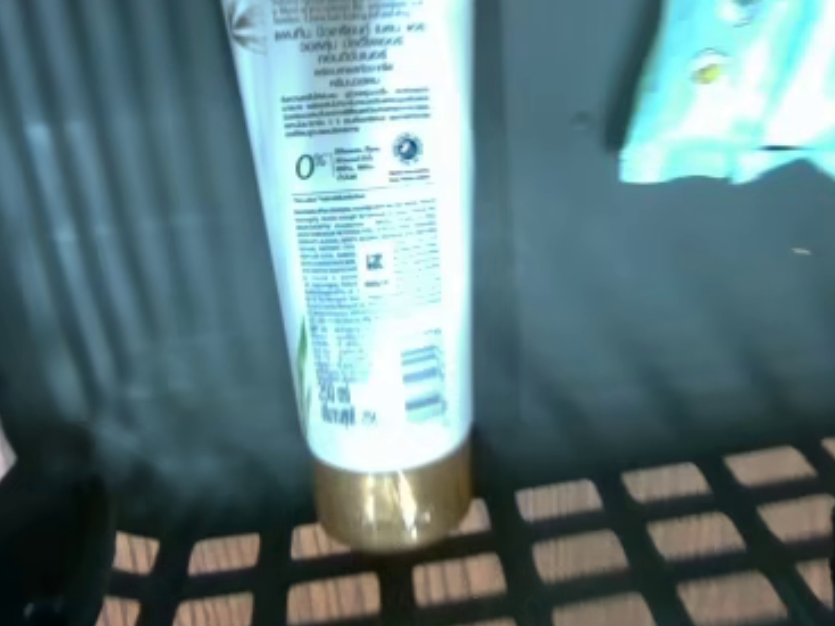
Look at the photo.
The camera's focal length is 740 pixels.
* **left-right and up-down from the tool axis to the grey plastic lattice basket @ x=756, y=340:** 10.3 centimeters to the right, 6.9 centimeters down.
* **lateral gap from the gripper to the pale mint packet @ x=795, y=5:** 8.5 centimeters to the right.
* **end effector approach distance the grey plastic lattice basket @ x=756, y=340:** 14.8 centimeters.
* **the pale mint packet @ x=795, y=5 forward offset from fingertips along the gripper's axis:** 12.4 centimeters.
